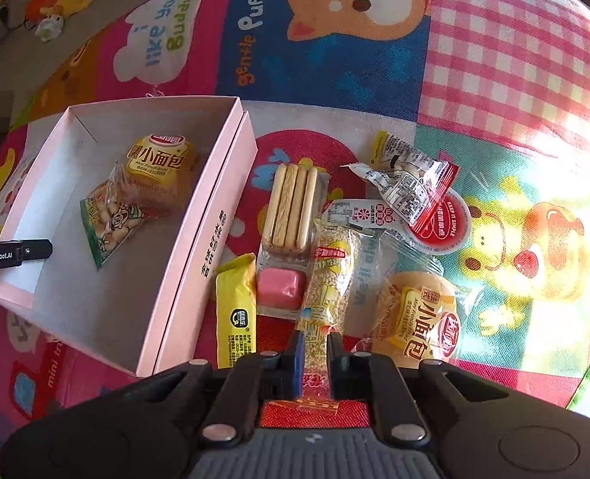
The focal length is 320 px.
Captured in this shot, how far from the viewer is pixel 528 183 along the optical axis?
0.22 meters

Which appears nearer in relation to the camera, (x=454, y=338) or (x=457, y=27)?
(x=454, y=338)

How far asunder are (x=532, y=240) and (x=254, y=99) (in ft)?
0.90

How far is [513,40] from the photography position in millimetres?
195

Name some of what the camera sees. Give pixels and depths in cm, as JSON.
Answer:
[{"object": "green snack bag", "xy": [111, 222], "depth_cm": 23.0}, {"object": "long sesame-bar packet", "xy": [329, 269], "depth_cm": 19.3}, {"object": "pink box", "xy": [207, 213], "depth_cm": 19.3}, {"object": "wrapped small bread", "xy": [154, 166], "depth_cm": 21.0}, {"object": "yellow bar", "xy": [235, 312], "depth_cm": 20.3}, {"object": "round label packet", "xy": [438, 222], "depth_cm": 21.5}]

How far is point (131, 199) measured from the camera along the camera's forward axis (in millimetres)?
223

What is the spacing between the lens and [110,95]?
0.32 meters

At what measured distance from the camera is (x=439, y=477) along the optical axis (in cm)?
3.9

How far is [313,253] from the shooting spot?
0.20m

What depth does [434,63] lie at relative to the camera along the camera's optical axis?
0.23 m

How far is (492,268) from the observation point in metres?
0.21

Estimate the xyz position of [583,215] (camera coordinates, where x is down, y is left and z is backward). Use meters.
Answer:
(-0.029, -0.260, -0.206)

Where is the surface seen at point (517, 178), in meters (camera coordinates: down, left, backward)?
(-0.056, -0.187, -0.226)

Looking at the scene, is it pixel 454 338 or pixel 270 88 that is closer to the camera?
pixel 454 338

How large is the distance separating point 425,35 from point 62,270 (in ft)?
1.23

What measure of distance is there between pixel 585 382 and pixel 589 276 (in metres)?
0.09

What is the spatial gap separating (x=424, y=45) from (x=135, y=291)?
30.4 centimetres
